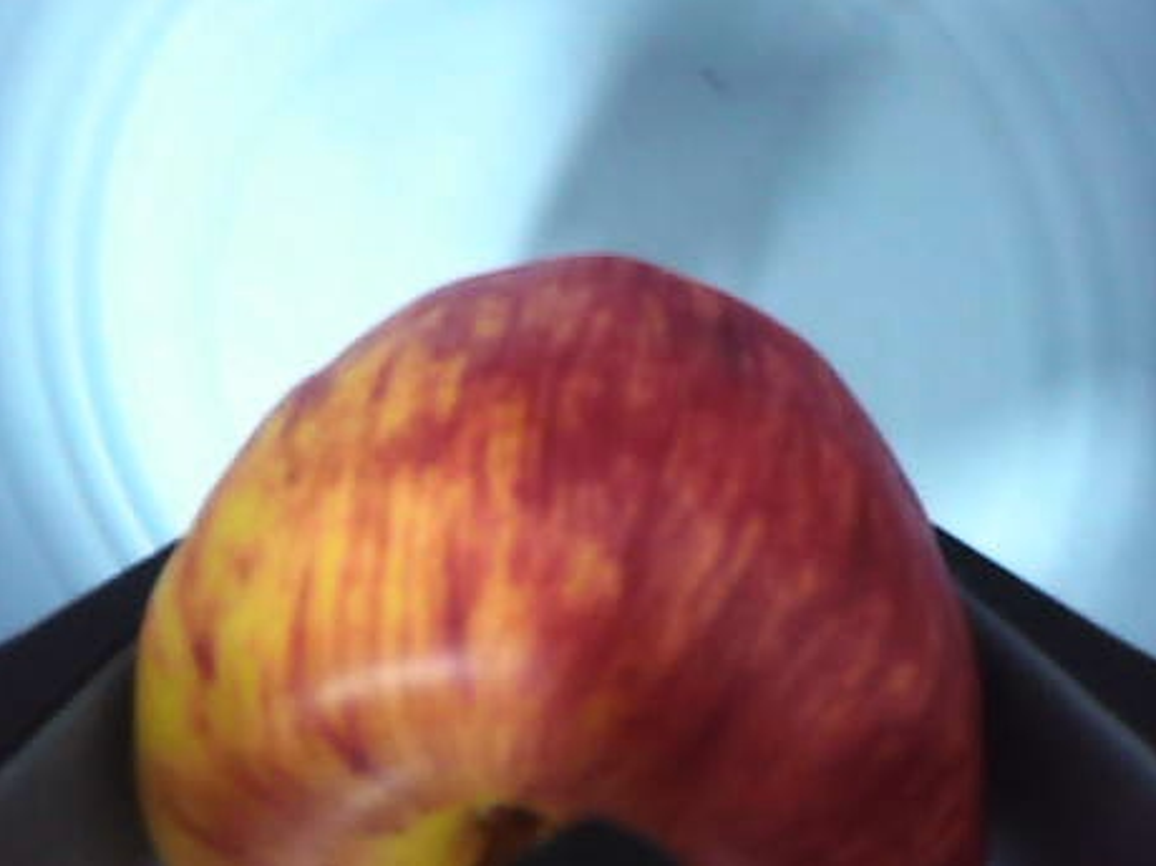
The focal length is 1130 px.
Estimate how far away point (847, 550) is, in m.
0.079
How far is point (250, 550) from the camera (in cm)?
8.0
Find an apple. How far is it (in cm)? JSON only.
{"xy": [570, 595], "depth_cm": 7.2}
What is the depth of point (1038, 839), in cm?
9.3
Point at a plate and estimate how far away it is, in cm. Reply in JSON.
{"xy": [583, 66], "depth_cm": 16.6}
